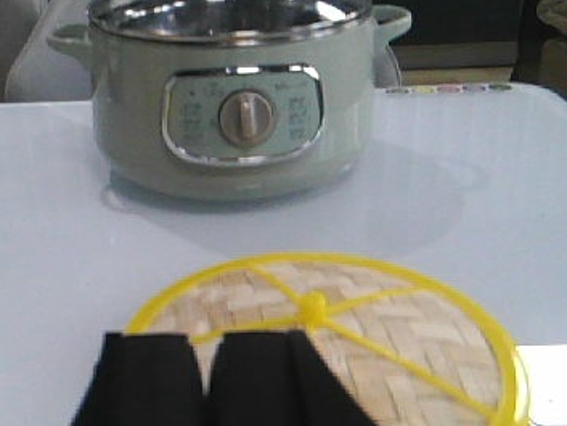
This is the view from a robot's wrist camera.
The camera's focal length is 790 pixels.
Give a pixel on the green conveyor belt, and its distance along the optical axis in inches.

green conveyor belt not visible

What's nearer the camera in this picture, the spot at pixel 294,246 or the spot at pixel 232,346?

spot at pixel 232,346

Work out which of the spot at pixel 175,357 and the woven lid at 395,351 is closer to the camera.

spot at pixel 175,357

